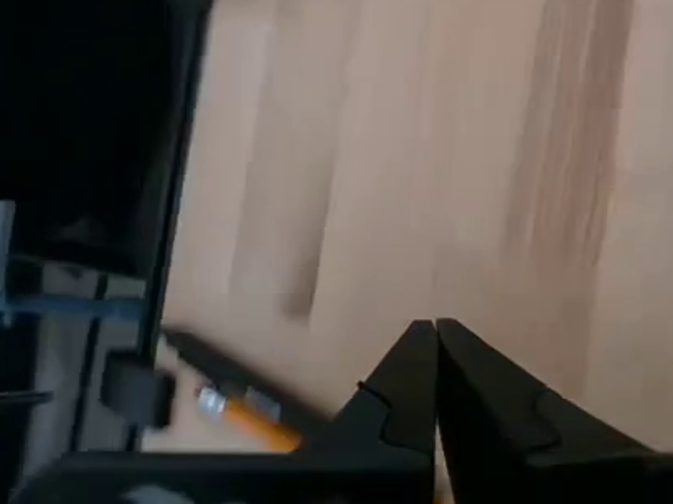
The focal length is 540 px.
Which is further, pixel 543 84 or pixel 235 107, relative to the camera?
pixel 235 107

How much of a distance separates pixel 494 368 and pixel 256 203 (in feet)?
0.517

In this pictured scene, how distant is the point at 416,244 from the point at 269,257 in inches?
2.70

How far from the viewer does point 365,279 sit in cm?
18.0

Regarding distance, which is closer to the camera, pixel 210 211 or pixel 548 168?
pixel 548 168

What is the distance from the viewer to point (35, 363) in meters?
1.875

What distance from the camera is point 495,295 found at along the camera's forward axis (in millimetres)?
148

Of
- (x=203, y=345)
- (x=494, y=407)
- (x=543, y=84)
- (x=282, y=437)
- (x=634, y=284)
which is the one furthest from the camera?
(x=203, y=345)

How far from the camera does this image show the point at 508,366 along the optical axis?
8.0 cm

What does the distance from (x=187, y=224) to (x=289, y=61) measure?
89mm

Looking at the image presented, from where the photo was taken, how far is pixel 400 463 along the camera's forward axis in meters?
0.035

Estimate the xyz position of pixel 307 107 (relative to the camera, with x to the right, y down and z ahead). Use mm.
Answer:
(-11, -56, 207)

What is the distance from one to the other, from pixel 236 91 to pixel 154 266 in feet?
0.302

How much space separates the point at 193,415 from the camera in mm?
234

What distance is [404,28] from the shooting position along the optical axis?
0.179m

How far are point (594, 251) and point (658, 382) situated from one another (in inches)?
1.37

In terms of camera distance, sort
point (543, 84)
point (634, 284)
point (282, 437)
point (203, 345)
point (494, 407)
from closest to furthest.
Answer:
point (494, 407) → point (634, 284) → point (543, 84) → point (282, 437) → point (203, 345)

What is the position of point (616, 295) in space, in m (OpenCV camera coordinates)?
(0.069, 0.011, 0.127)

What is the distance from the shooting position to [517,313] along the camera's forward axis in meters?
0.143

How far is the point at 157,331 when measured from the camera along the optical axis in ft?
0.844

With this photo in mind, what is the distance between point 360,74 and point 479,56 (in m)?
0.047

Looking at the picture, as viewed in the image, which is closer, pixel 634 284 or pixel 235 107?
pixel 634 284

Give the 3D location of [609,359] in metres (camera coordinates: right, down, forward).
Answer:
(0.067, 0.027, 0.126)
